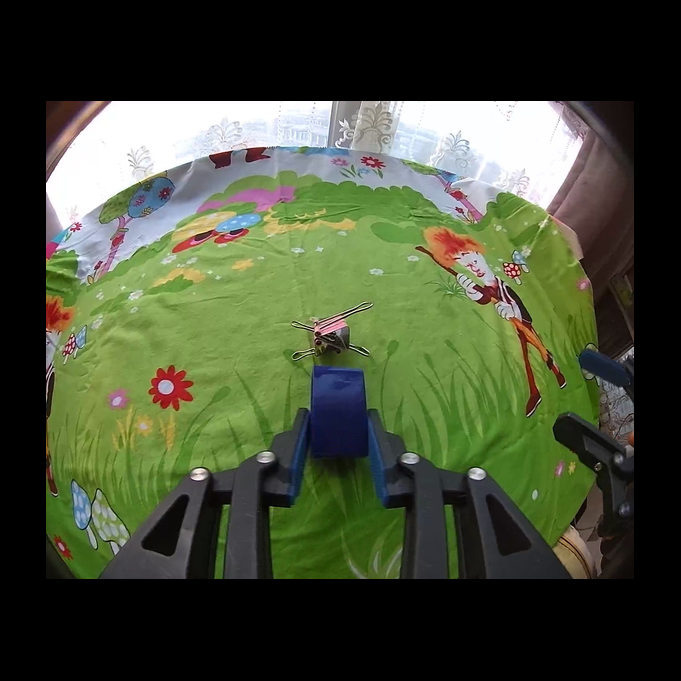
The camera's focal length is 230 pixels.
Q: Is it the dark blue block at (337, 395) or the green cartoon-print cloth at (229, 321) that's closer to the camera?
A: dark blue block
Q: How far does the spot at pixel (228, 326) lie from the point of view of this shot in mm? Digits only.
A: 153
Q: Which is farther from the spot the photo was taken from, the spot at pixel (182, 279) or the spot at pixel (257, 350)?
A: spot at pixel (182, 279)
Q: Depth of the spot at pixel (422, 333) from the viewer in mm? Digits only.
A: 168
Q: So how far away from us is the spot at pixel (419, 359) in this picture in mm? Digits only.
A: 157
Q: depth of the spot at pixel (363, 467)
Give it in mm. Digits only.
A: 119
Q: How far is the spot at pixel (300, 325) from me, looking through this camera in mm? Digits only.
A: 159
